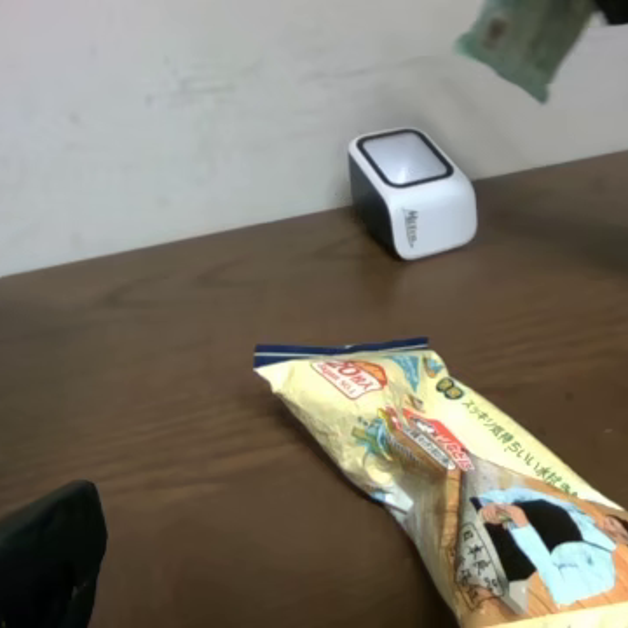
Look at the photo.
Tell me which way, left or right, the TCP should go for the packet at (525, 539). Right
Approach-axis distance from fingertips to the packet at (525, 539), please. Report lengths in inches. 3 inches
